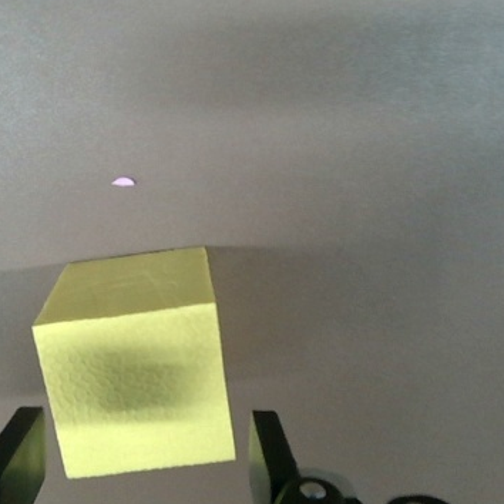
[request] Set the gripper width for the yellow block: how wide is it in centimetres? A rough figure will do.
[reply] 6 cm
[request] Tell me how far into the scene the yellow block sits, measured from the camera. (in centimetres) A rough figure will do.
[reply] 18 cm
